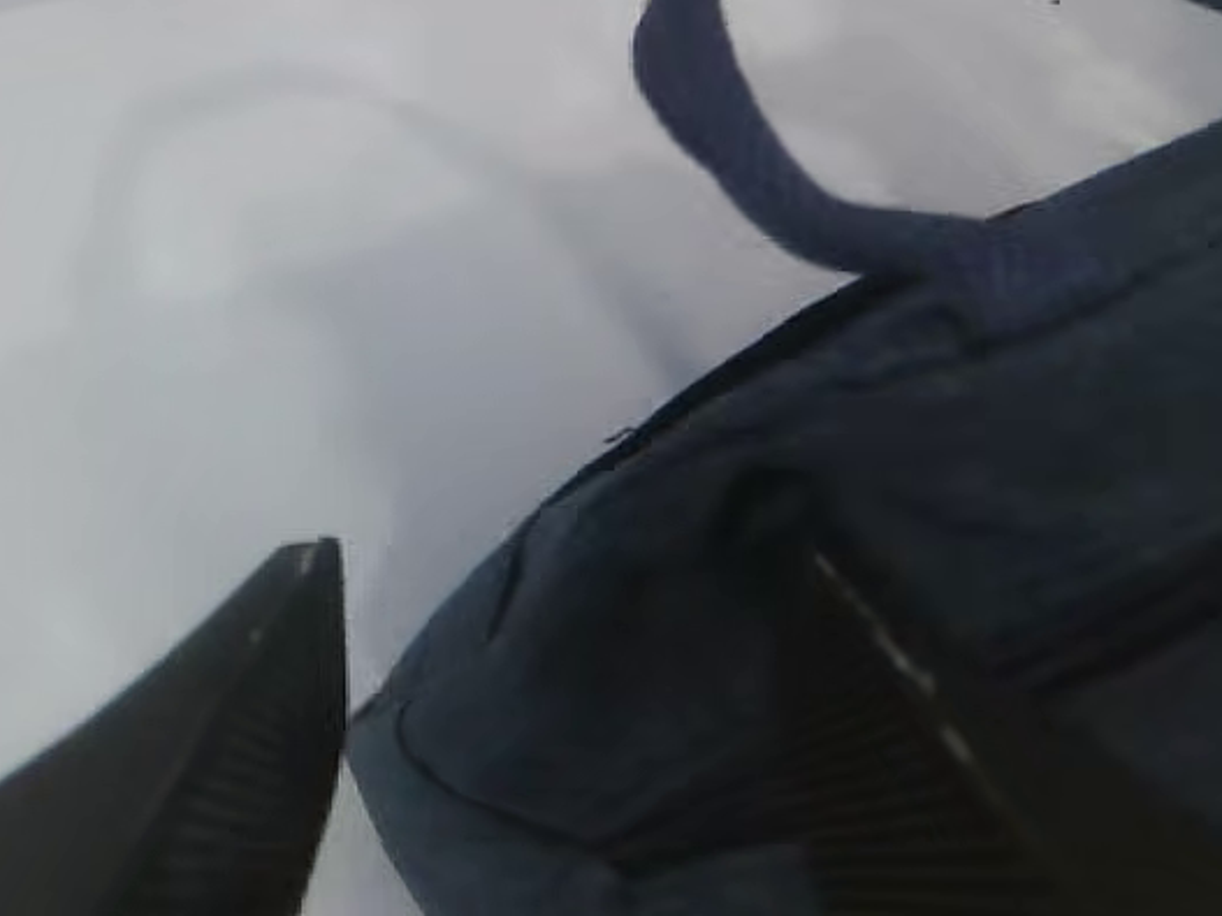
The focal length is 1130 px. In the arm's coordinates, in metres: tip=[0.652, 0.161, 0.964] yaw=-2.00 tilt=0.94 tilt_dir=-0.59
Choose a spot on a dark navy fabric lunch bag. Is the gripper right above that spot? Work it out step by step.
Dark navy fabric lunch bag: pixel (903, 627)
Where the gripper would land: (400, 849)
Gap right in the image ≈ 0.022 m
Gap up in the image ≈ -0.005 m (as if seen from straight overhead; perspective puts the point's pixel above the landing spot)
Image right, in the arm's axes = (cos(yaw), sin(yaw)) = (cos(-2.00), sin(-2.00)) = (-0.416, -0.909)
Image up, in the arm's axes = (-sin(yaw), cos(yaw)) = (0.909, -0.416)
Move = gap right × image right + gap up × image up = 0.022 × (-0.416, -0.909) + (-0.005) × (0.909, -0.416) = (-0.014, -0.018) m
Target = tip + move = (0.652, 0.161) + (-0.014, -0.018) = (0.638, 0.143) m
Distance to move = √((-0.014)² + (-0.018)²) = 0.023 m
Lined up (within 0.02 m)? 0.023 ≥ 0.02, so no
